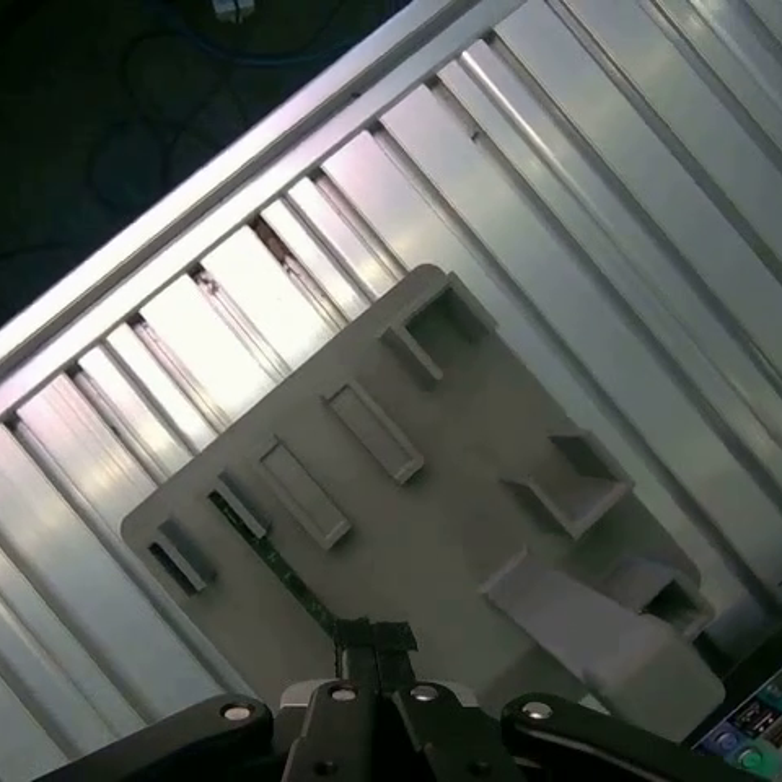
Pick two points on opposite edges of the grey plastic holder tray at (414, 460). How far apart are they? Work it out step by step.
Real size ~ 20.2 cm
Opposite edges: (255, 688), (568, 419)
Size in pixels = sqrt((568 - 255)**2 + (688 - 419)**2) = 413 px
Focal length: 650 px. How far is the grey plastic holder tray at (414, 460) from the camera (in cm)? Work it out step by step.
Depth = focal length * real size / size in pixels = 650 * 20.2 / 413 = 31.8 cm
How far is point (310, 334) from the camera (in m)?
0.329
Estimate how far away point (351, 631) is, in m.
0.159
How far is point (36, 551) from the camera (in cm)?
32.1
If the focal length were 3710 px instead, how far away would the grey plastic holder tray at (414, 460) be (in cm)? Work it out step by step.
Depth = focal length * real size / size in pixels = 3710 * 20.2 / 413 = 181.5 cm
